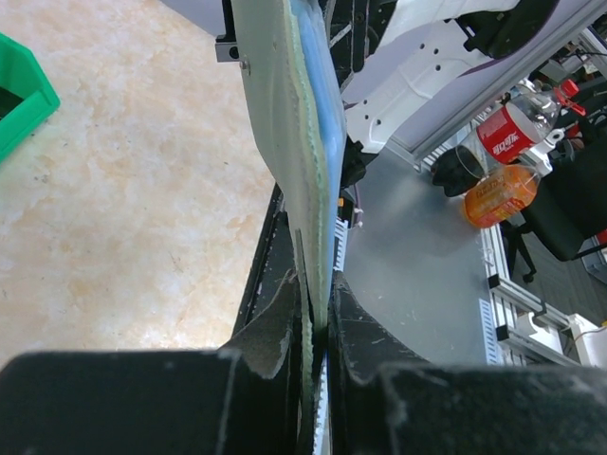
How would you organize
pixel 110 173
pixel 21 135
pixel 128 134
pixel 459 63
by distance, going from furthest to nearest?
pixel 128 134 → pixel 110 173 → pixel 459 63 → pixel 21 135

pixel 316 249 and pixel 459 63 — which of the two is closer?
pixel 316 249

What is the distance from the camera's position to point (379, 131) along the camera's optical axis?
570 mm

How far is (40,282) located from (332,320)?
0.41 m

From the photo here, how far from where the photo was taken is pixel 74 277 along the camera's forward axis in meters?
0.44

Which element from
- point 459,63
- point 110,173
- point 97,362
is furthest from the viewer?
point 110,173

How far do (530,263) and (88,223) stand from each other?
2939 millimetres

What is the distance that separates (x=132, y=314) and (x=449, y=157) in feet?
2.45

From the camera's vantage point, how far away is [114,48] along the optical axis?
0.62 meters

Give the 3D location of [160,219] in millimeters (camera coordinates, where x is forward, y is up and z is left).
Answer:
(526, 10, 181)

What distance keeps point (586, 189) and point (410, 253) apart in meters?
2.40

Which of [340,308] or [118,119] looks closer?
[340,308]

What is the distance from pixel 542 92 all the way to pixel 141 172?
75.9 centimetres

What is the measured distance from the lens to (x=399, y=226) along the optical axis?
807 mm

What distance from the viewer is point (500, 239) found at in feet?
3.34

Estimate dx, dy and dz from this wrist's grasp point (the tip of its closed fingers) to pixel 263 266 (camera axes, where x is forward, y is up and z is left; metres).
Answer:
(0.428, -0.036, 0.061)

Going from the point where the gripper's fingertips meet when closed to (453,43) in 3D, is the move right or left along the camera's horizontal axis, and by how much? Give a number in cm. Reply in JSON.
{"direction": "right", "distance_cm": 17.3}

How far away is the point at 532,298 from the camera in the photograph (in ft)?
3.00

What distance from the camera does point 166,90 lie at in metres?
0.64

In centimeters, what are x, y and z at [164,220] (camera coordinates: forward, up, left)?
(52.7, 0.9, 17.7)

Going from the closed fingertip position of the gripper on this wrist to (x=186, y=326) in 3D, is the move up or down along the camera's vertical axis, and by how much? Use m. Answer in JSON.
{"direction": "down", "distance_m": 0.095}

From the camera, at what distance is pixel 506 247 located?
273.6cm

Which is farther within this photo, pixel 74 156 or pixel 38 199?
pixel 74 156

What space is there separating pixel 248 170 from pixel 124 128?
0.18 metres

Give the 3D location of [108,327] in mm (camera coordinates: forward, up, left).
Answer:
(429, -104, 202)

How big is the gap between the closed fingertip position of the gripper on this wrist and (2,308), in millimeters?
377

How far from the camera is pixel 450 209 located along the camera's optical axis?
95.7 cm
